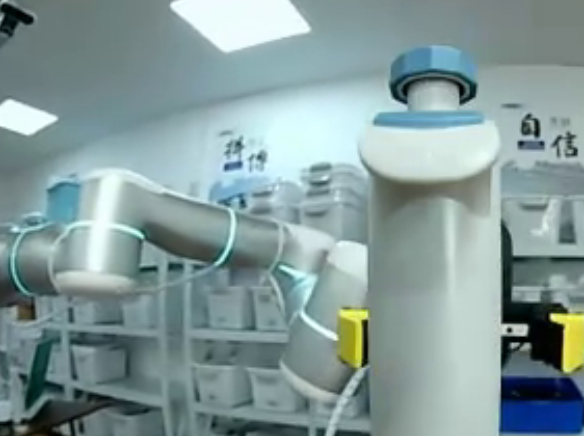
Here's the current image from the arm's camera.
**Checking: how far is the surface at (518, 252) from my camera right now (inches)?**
67.7 inches

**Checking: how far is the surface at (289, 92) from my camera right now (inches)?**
121.5 inches

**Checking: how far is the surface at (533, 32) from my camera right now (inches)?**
81.5 inches

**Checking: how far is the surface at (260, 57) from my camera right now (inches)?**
108.7 inches

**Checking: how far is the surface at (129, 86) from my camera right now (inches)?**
121.9 inches

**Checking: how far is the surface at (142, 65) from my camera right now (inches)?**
111.1 inches

